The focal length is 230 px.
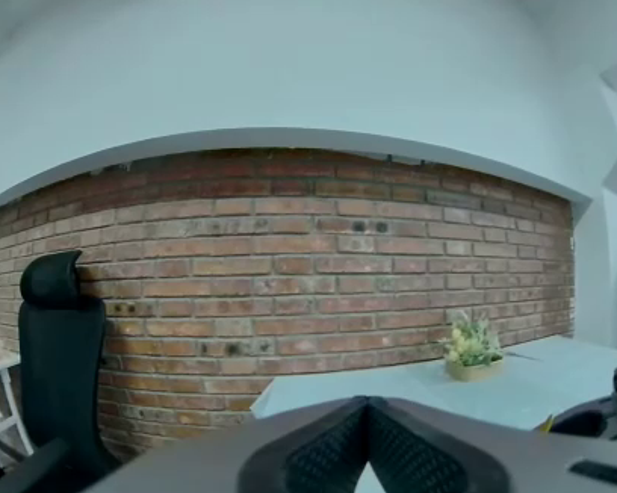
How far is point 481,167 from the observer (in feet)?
2.06

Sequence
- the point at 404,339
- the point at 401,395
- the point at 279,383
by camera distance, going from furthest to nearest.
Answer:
1. the point at 404,339
2. the point at 279,383
3. the point at 401,395

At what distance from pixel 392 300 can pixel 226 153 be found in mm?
689

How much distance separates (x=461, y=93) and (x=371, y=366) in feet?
3.14

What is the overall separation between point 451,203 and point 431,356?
0.54 meters

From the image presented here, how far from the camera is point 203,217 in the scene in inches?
27.42

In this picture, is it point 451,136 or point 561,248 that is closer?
point 451,136

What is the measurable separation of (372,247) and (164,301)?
653 millimetres

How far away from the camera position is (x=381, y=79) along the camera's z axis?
1.973 ft

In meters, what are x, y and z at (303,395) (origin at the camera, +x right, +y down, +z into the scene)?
(-0.029, 0.361, 0.495)

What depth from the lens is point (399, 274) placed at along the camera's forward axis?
0.66m

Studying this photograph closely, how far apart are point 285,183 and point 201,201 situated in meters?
0.26

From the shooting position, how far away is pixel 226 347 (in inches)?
24.97

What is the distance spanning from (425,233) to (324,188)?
13.92 inches

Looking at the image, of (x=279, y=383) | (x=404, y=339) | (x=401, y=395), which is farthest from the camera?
(x=404, y=339)

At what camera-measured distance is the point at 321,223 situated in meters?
0.69

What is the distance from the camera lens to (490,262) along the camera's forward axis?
25.81 inches

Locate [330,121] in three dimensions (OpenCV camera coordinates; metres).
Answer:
(0.045, -0.329, 0.581)

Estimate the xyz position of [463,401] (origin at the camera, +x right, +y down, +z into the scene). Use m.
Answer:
(0.328, 0.341, 0.349)

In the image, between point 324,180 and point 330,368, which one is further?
point 324,180

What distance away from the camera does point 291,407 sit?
440mm

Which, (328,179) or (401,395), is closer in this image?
(401,395)

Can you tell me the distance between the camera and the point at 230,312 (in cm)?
65.0
